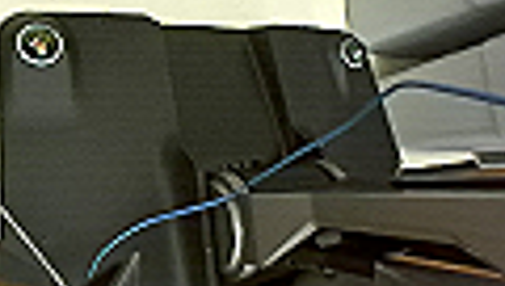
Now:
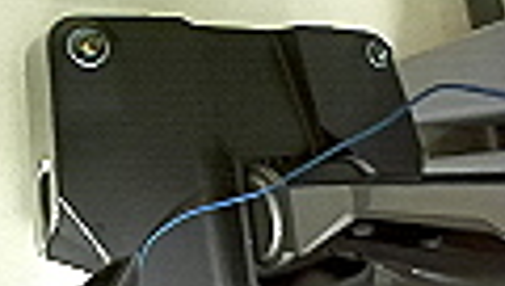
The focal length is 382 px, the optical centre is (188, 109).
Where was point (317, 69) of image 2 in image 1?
[288, 69]
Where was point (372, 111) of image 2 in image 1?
[345, 113]
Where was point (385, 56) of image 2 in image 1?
[359, 56]
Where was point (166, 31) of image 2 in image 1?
[126, 27]
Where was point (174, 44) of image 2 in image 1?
[135, 42]
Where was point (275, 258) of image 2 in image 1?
[237, 270]
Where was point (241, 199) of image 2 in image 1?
[201, 208]
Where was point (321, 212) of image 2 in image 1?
[285, 223]
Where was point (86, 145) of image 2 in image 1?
[34, 152]
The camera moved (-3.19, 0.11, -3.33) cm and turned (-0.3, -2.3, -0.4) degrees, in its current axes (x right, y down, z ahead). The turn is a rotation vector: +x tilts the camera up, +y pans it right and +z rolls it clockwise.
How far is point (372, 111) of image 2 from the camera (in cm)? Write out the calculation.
Match in image 1: (345, 113)
Lens distortion: small
Without the rotation = (345, 113) rotated by (0.3, 2.3, 0.4) degrees = (363, 112)
Parallax in x = 363 - 372 = -9 px, too small to triangulate
Estimated depth: about 68.2 cm
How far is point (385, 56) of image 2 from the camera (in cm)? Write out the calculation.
Match in image 1: (359, 56)
Lens distortion: small
Without the rotation = (359, 56) rotated by (0.3, 2.3, 0.4) degrees = (378, 54)
Parallax in x = 378 - 385 = -7 px, too small to triangulate
Estimated depth: about 72.1 cm
